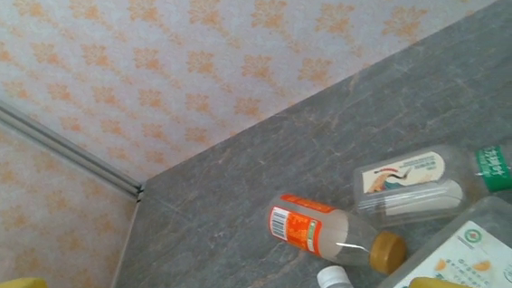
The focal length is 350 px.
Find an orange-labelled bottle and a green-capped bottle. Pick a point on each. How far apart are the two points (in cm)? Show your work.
Orange-labelled bottle: pixel (322, 230), depth ~ 37.9 cm
Green-capped bottle: pixel (426, 182), depth ~ 32.4 cm
Gap across the image ~ 9.8 cm
Depth gap = 37.9 - 32.4 = 5.5 cm
Total distance = sqrt(gap across the image**2 + depth gap**2) = sqrt(9.8**2 + 5.5**2) = 11.2 cm
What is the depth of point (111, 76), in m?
0.65
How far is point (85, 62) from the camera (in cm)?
63.1
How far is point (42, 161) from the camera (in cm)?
79.4
